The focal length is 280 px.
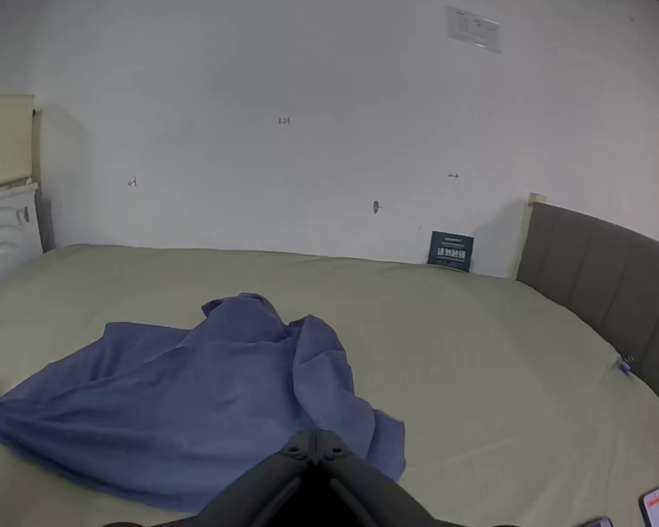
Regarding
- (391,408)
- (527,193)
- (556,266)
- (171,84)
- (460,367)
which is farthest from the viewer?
(527,193)

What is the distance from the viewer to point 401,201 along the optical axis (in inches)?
38.69

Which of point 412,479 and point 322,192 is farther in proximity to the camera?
point 322,192

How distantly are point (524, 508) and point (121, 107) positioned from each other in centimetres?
157.0

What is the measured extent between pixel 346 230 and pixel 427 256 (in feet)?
1.063

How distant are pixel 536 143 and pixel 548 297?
0.632 m

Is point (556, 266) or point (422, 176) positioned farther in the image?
point (422, 176)

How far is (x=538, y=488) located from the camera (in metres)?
0.182

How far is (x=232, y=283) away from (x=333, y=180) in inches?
20.40

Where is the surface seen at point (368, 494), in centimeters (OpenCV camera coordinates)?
(1.1, 6.0, 5.7)

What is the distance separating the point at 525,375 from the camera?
1.223ft

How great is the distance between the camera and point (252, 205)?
994mm

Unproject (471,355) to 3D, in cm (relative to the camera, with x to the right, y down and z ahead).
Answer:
(25.0, 15.2, 43.2)

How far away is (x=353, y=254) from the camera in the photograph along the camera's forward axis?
1.040 meters

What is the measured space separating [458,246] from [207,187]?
0.967 metres

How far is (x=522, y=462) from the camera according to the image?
8.64 inches

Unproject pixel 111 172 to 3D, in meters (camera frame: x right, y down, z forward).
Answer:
(-0.922, -0.436, 0.945)

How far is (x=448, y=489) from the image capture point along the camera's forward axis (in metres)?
0.202

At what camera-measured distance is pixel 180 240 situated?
1032 millimetres

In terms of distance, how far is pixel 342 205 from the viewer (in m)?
0.992

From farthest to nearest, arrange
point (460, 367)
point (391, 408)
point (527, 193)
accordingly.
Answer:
point (527, 193), point (460, 367), point (391, 408)

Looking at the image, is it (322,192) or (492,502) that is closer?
(492,502)

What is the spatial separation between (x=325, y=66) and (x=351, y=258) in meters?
0.691
